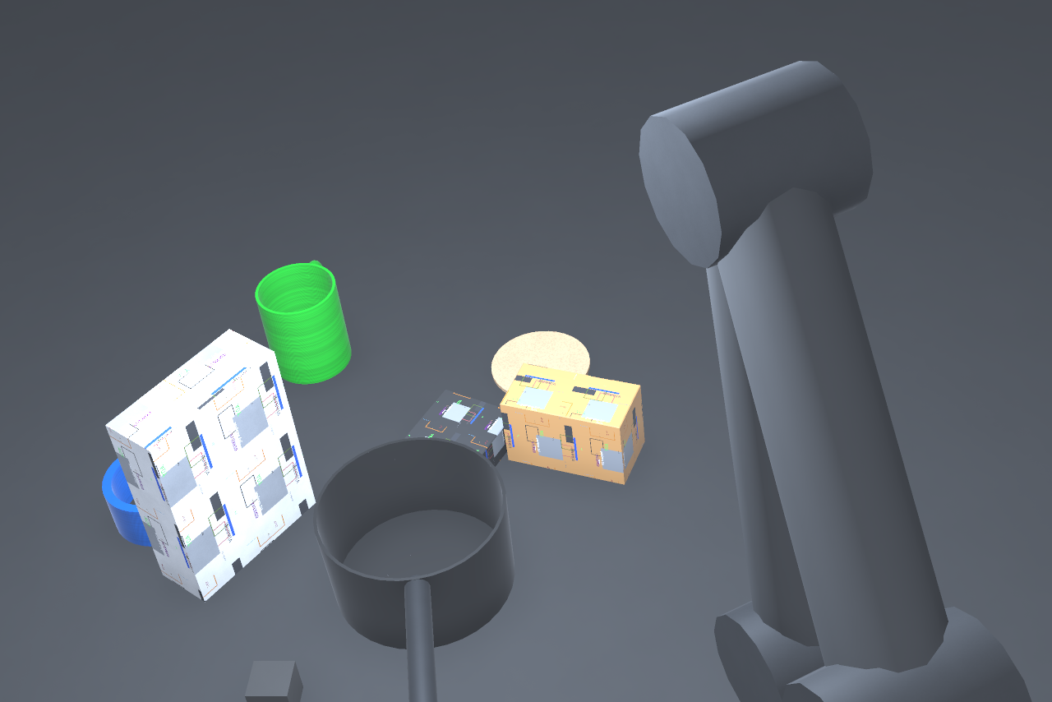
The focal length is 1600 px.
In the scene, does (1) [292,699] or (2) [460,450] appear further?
(2) [460,450]

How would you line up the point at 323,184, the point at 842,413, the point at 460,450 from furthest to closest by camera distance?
the point at 323,184
the point at 460,450
the point at 842,413

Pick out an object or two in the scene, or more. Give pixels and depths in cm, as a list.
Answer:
- pot [415,533]: 149.4 cm

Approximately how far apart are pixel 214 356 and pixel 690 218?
633 mm

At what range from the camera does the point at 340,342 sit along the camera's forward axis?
1666 mm

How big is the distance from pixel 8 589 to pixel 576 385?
567mm

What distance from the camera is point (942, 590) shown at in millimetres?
1385

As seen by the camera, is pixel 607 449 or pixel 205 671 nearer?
pixel 205 671

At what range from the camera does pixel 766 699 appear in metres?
1.092

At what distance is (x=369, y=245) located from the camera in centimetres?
184.3

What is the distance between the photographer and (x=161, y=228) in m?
1.911

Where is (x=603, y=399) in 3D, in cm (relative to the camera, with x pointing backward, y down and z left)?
(-149.7, 4.6, -7.3)

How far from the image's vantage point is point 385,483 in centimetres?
148.2

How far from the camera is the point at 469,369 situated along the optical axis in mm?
1664

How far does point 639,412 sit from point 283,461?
33.7 centimetres

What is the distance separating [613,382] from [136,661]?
1.652 feet

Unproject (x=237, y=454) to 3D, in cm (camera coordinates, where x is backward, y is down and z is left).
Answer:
(-142.3, 9.3, 25.7)

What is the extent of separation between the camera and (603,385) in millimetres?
1512
